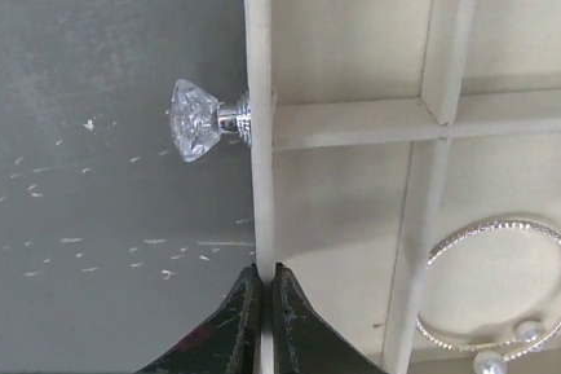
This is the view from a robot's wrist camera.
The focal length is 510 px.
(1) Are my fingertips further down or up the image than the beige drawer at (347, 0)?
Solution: down
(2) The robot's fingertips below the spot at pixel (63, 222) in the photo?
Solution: yes
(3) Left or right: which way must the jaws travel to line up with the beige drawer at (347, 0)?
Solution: right
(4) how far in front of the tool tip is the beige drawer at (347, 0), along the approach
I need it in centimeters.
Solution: 3.7 cm
